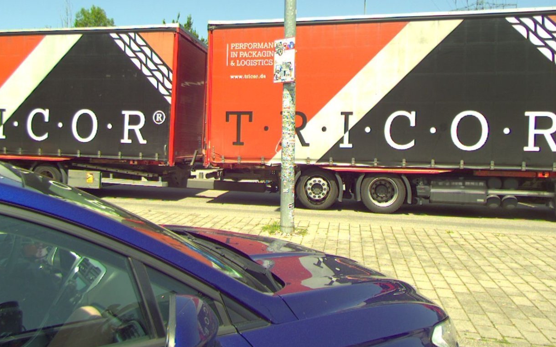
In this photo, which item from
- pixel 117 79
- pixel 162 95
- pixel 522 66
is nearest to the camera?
pixel 522 66

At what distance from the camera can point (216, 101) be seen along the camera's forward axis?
32.3 ft

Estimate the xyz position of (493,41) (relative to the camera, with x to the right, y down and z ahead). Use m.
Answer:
(4.20, -2.52, 9.18)

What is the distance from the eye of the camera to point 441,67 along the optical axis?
9315mm

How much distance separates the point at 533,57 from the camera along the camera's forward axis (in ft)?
30.1

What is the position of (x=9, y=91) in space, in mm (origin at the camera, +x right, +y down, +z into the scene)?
(-6802, -1994, 10589)

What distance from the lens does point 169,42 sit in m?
11.0

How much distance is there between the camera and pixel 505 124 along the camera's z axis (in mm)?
9269

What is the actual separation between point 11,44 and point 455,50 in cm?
1028

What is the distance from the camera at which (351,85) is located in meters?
9.52

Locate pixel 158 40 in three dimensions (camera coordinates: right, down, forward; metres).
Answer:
(-2.83, -3.04, 10.21)

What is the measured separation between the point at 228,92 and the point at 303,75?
168 cm

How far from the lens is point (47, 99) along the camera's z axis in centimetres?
1026

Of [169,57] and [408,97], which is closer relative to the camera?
[408,97]

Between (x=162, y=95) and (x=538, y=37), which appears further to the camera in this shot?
(x=162, y=95)

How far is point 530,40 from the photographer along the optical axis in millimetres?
9103

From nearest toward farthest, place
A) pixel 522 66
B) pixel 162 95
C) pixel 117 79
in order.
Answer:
pixel 522 66, pixel 117 79, pixel 162 95

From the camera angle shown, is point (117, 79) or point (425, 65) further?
point (117, 79)

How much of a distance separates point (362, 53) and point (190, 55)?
12.2 feet

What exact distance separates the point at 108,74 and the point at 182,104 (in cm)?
199

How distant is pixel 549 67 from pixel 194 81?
710 cm

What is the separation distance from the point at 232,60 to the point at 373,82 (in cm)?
304

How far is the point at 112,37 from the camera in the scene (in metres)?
10.2
